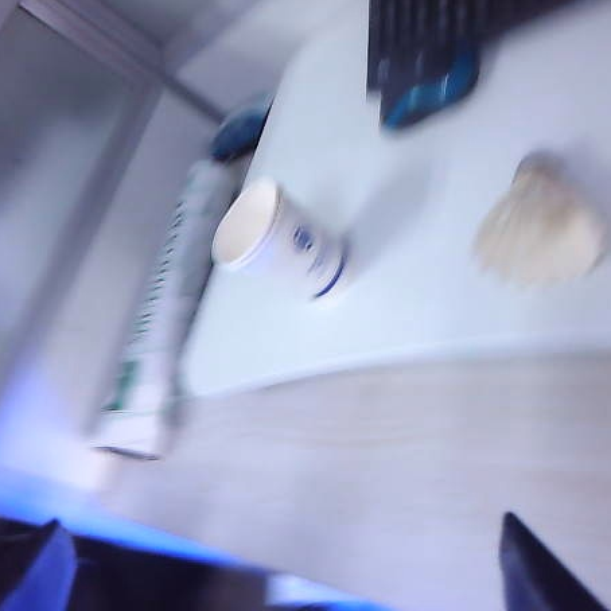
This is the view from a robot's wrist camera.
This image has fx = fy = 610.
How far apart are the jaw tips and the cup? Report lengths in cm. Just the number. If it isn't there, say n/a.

34.1

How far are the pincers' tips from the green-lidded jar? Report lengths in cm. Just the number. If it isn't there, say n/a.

n/a

